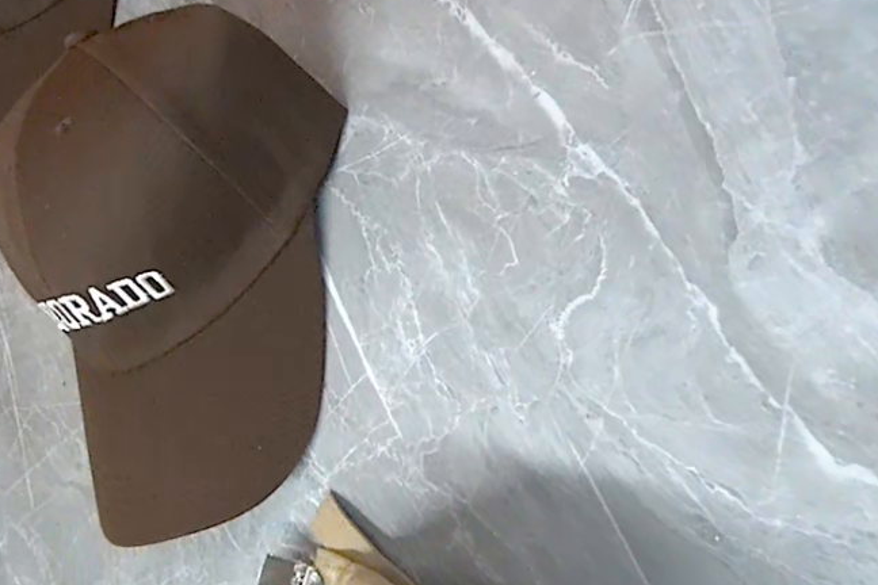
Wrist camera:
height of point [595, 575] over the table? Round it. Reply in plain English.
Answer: It's 0.00 meters up.
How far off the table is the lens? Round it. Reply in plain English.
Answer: The camera is at 0.34 meters.
